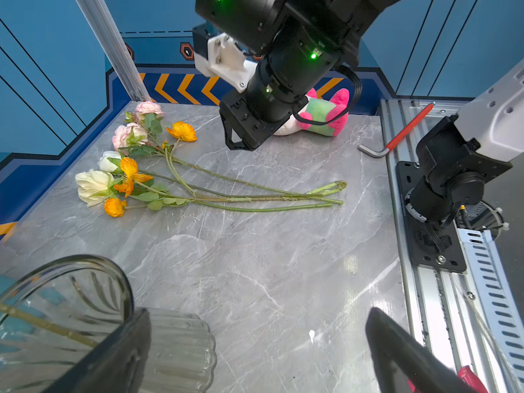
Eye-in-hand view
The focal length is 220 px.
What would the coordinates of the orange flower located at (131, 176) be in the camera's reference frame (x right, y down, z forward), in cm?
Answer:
(-23.1, -2.9, 40.4)
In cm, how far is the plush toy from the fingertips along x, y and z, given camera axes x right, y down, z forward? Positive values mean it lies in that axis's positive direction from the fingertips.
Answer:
(13.1, -21.4, 37.1)
